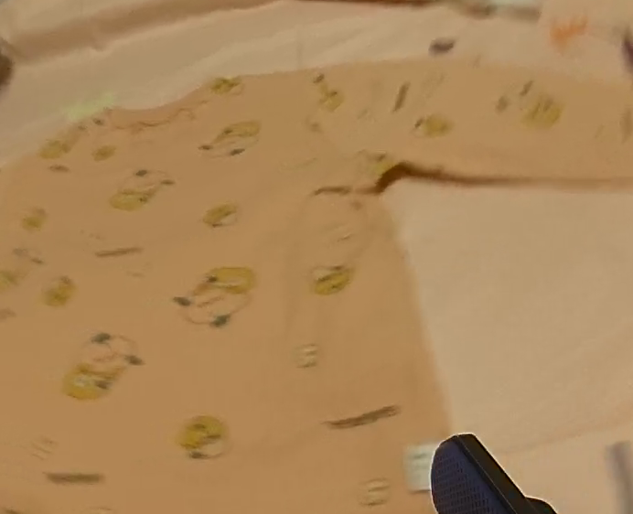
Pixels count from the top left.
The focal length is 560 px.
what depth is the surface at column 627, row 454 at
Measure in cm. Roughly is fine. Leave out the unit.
20
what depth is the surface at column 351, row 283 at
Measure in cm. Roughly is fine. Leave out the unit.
26
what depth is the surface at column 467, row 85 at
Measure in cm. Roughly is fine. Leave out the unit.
33
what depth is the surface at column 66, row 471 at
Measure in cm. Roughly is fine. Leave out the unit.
22
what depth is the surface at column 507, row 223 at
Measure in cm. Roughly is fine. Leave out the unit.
27
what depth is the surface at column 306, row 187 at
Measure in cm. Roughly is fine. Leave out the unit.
30
